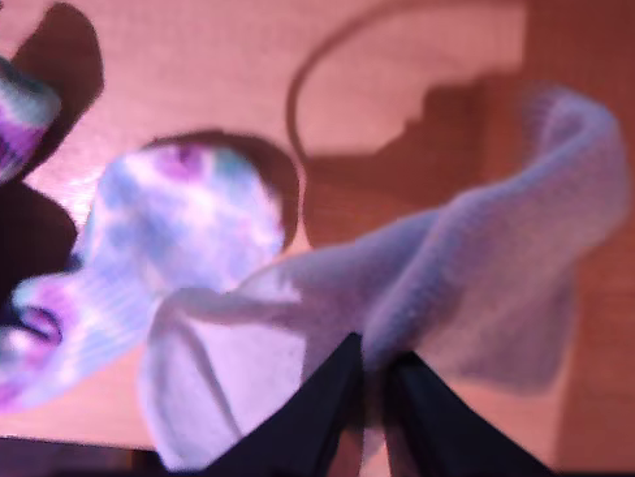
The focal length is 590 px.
The spot at pixel (59,402) has a depth from the camera of 28.2 centimeters.
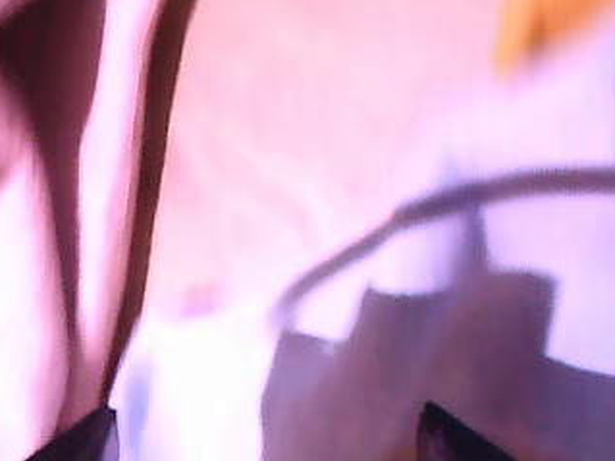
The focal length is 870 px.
The spot at pixel (454,103) has a depth from the camera of 17.9 centimeters.
